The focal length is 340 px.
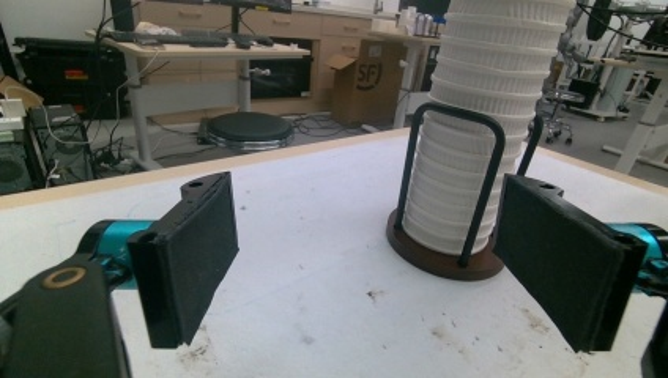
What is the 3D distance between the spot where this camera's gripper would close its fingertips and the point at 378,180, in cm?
31.4

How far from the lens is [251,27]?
2.414m

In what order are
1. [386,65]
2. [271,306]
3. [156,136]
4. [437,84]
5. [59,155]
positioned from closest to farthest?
[271,306], [437,84], [59,155], [156,136], [386,65]

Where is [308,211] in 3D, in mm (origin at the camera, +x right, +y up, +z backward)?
(-26, -23, -339)

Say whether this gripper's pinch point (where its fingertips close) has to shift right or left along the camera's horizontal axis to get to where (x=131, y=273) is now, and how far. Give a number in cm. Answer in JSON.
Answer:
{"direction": "left", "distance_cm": 5.2}

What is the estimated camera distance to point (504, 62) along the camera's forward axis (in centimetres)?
21.4

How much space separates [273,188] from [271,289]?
0.154 meters

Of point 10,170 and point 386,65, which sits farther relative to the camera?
point 386,65

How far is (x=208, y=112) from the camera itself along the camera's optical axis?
2284 millimetres

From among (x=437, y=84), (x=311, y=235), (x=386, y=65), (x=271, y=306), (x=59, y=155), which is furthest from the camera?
(x=386, y=65)

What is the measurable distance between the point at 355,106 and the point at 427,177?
98.26 inches

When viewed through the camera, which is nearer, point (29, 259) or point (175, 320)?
point (175, 320)

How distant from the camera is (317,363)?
7.63 inches

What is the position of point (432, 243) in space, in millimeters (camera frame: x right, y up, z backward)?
(81, -45, -280)

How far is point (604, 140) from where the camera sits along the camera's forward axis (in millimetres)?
3187

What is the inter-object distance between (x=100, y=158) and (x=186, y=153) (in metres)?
0.423

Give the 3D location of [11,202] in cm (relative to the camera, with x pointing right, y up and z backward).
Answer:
(-29.0, -1.2, -30.5)

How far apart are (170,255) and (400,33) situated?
95.73 inches

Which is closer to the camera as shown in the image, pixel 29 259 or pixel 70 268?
pixel 70 268

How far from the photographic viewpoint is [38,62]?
205.9cm

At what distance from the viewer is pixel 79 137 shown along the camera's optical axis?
1354 millimetres

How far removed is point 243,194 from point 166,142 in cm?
196.9

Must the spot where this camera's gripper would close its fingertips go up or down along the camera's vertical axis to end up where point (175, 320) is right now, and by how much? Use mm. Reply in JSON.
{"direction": "down", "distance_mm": 19}

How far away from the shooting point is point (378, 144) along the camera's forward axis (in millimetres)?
544

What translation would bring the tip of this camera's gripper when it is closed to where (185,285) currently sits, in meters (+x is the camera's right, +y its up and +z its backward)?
(-0.041, -0.013, 0.042)

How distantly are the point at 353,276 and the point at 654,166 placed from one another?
3501 mm

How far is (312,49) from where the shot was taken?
9.042ft
